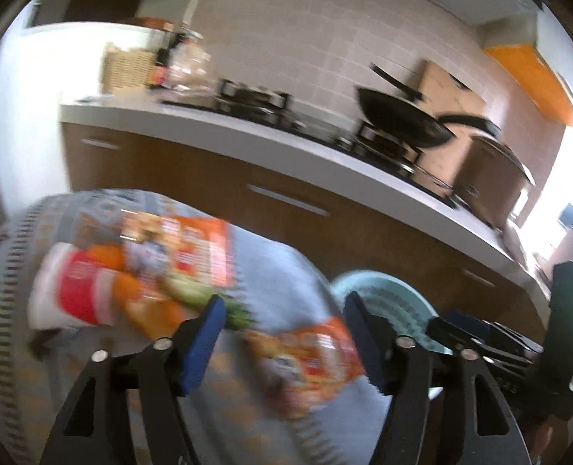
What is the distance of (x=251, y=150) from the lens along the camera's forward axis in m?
0.357

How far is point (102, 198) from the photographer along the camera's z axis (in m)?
0.265

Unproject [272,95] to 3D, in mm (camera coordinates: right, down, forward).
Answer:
(-40, -400, 595)

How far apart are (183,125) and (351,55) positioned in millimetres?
715

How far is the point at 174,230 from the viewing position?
0.207 metres

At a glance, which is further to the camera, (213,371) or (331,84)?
(331,84)

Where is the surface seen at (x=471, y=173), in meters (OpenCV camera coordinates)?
(0.556, -0.181, 0.519)

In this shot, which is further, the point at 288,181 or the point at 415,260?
the point at 415,260

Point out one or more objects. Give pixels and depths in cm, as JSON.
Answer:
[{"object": "wrappers", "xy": [312, 362], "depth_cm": 19.6}]

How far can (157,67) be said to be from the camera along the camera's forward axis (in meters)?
0.567

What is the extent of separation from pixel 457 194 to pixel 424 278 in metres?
0.331

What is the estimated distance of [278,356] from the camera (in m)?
0.186

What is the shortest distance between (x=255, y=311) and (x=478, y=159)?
72.6cm

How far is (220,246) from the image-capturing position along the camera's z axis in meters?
0.230

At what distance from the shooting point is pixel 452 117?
1.049ft

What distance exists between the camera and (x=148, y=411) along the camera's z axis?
0.040 meters

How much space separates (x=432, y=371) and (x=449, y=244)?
0.416 m

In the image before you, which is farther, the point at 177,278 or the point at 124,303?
the point at 177,278
